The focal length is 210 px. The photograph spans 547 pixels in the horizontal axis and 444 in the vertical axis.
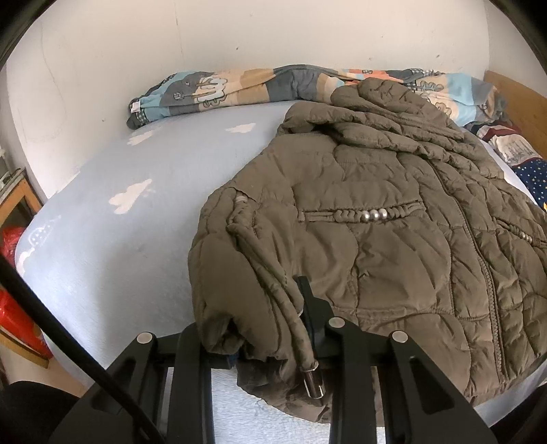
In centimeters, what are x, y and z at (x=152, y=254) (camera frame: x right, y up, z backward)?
(-13.5, -2.9, -20.8)

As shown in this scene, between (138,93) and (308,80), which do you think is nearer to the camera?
(308,80)

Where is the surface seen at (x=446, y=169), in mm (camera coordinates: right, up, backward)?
(266, 91, -230)

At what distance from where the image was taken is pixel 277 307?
0.085 metres

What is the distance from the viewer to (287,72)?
59.2 cm

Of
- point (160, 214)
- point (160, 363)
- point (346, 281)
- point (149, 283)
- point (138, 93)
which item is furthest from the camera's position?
point (138, 93)

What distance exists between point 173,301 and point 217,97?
0.735 meters

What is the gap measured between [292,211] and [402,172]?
15.8 centimetres

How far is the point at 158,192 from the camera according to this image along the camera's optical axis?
0.978ft

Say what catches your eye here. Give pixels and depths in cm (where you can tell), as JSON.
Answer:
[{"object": "brown quilted jacket", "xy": [376, 239], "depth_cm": 16.1}, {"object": "patchwork quilt", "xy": [239, 89], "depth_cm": 62.8}, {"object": "red bag", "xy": [13, 307]}]

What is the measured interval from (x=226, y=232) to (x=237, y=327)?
0.054 m

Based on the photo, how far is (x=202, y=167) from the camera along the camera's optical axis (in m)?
0.336

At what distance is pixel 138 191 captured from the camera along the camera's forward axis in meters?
0.311

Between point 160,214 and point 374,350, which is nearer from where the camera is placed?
point 374,350

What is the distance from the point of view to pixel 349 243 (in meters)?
0.163

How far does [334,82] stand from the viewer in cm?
56.5

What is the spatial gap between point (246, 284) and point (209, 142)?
412mm

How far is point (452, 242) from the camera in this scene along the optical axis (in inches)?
5.62
